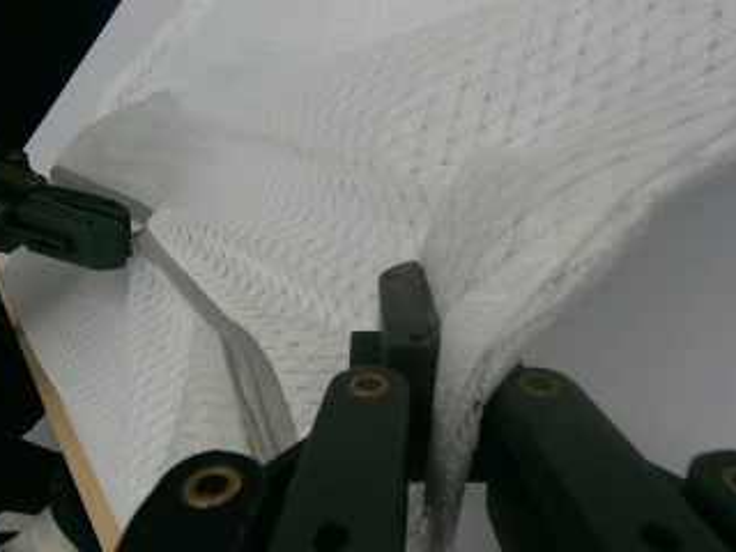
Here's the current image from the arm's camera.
Input: Depth estimate for the zipper at pixel <198, 304>, please.
Output: 20.6cm.
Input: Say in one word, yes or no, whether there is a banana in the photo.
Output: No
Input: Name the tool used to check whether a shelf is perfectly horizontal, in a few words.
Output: A spirit level
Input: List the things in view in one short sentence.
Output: A white mesh fabric item with a grey zipper, held by dark gripper jaws, is on a pale surface.
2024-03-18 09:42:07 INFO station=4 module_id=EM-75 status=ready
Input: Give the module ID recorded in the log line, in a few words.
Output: EM-75
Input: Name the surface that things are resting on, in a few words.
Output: A plain, pale tabletop
